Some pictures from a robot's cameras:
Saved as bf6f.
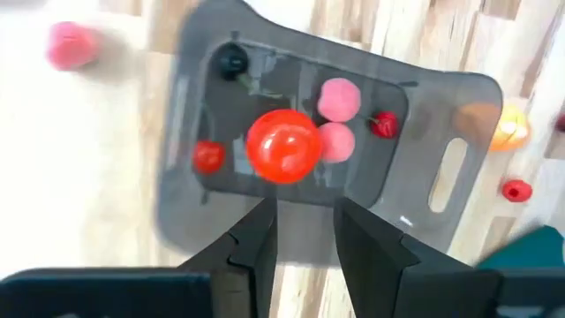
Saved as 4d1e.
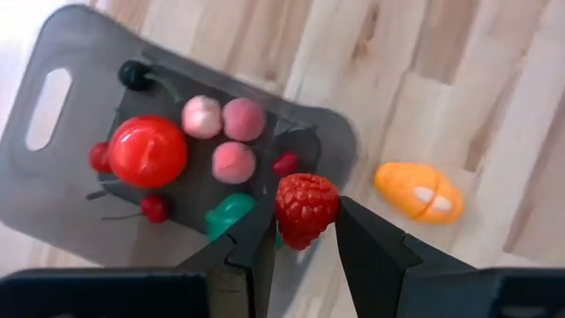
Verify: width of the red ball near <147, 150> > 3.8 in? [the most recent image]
No.
